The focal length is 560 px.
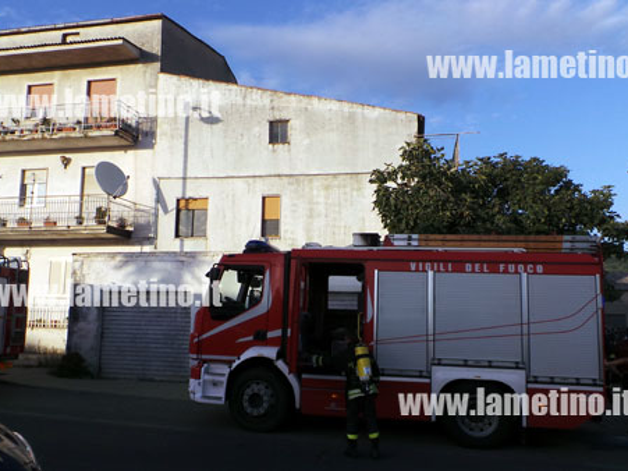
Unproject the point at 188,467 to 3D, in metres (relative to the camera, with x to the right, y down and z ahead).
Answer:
(-1.46, 2.69, 6.53)

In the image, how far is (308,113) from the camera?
1855 cm

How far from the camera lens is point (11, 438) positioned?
13.8 ft

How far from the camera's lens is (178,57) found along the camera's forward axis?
829 inches

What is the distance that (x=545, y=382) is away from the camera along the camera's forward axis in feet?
26.0

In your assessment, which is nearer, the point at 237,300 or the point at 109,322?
the point at 237,300

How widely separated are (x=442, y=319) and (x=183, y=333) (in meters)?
8.54

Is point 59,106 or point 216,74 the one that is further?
point 216,74

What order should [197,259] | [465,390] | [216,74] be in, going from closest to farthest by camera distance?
1. [465,390]
2. [197,259]
3. [216,74]

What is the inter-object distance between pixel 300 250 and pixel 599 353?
4.56 m

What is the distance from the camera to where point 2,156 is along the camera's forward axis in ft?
67.6

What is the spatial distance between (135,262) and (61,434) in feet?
26.0

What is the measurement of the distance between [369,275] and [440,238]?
141 centimetres

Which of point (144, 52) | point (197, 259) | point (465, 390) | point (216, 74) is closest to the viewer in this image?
point (465, 390)

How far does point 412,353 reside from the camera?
27.2 feet

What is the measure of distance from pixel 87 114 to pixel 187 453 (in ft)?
51.7

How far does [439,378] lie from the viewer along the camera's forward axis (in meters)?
8.09

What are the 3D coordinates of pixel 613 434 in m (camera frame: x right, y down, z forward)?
(5.02, 3.33, 9.50)

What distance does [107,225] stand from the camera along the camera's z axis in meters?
18.3

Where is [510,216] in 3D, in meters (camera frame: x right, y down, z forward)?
(5.02, -0.48, 14.45)

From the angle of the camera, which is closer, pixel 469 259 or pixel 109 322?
pixel 469 259

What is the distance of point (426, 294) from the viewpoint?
331 inches

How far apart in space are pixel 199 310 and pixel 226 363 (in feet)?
3.25
